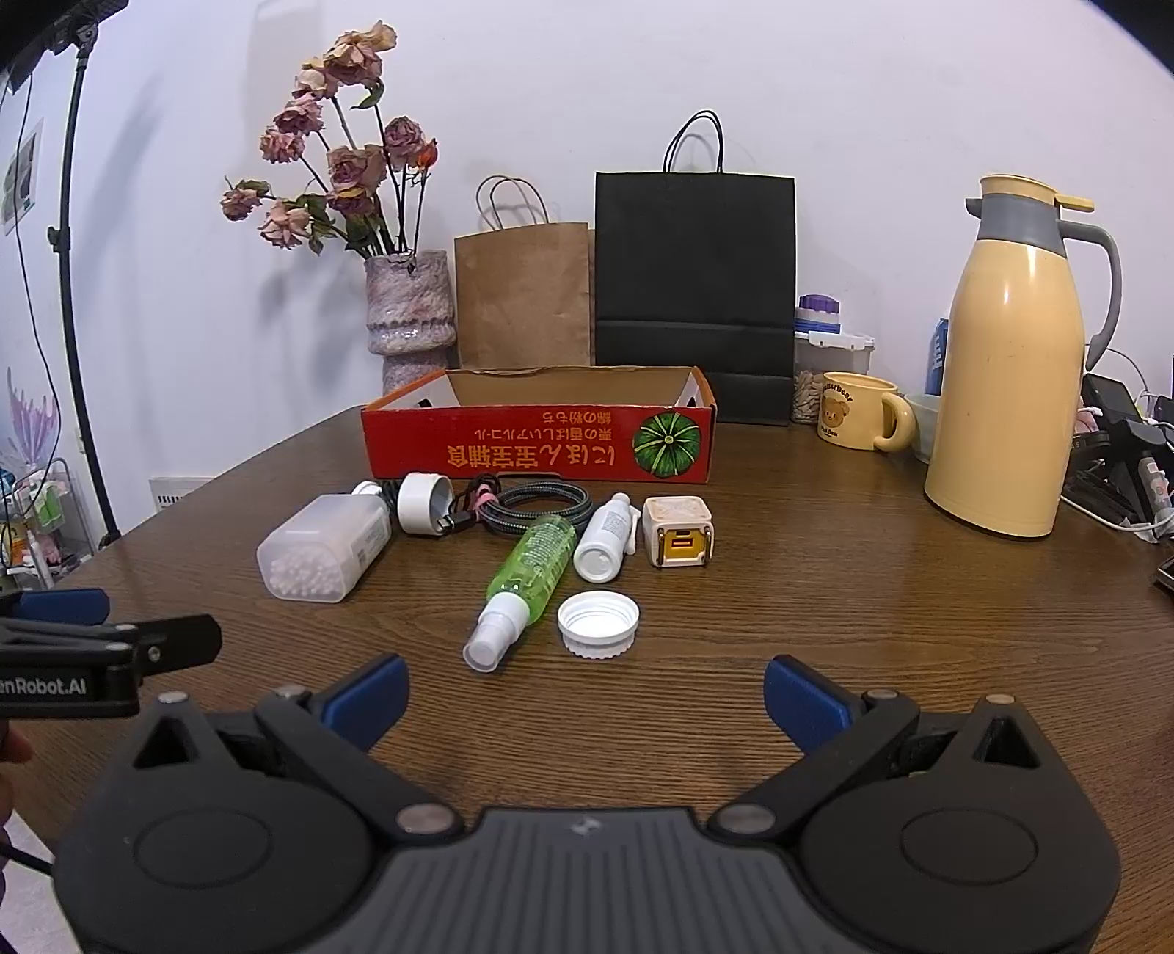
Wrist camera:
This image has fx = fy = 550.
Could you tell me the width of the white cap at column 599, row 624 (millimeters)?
41 millimeters
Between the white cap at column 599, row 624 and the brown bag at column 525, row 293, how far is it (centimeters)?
59.4 centimeters
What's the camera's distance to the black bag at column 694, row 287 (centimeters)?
63.1 centimeters
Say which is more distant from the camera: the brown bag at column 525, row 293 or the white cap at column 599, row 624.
the brown bag
